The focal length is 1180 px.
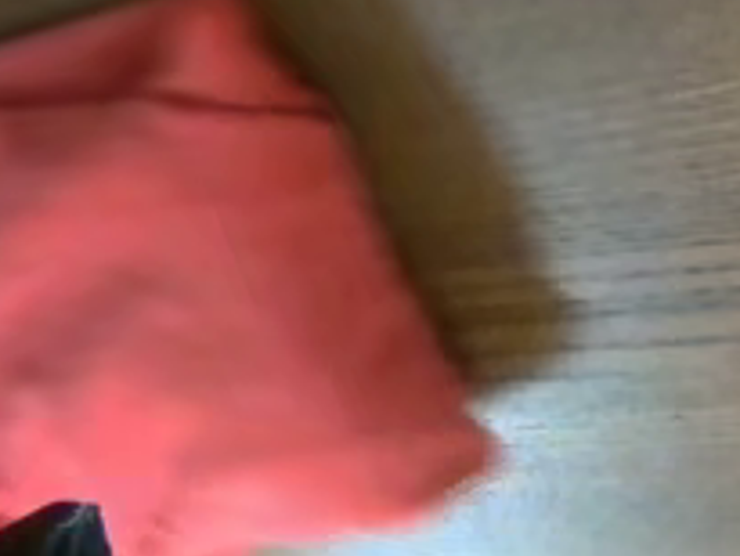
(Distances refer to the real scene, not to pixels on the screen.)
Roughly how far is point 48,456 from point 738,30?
200 millimetres

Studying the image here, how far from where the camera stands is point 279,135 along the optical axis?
0.912 feet

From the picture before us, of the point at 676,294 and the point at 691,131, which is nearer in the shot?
the point at 691,131

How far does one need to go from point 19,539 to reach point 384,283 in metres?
0.200

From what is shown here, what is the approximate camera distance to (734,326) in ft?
0.882

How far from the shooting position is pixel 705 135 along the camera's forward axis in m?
0.244

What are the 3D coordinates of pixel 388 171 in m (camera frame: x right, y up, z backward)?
(0.005, 0.026, -0.294)

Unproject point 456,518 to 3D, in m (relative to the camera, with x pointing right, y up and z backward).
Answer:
(0.027, -0.070, -0.357)

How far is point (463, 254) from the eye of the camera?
11.70 inches

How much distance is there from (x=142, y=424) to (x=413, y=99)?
0.335ft

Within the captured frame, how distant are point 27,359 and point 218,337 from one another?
0.171 ft

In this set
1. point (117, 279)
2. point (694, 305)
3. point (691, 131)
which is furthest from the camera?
point (117, 279)

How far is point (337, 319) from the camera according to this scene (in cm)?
28.7

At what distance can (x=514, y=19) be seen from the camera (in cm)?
25.2

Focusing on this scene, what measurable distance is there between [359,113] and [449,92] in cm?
2.6

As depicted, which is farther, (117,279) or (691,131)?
(117,279)

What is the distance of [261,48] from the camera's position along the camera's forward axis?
0.913 ft

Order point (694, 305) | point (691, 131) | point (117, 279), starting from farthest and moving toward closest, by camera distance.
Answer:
point (117, 279) > point (694, 305) > point (691, 131)

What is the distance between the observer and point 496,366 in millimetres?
314

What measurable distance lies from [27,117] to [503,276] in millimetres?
117

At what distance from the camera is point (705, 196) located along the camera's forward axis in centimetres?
25.3

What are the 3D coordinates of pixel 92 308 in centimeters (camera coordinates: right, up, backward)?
(-6.2, -0.6, -30.1)
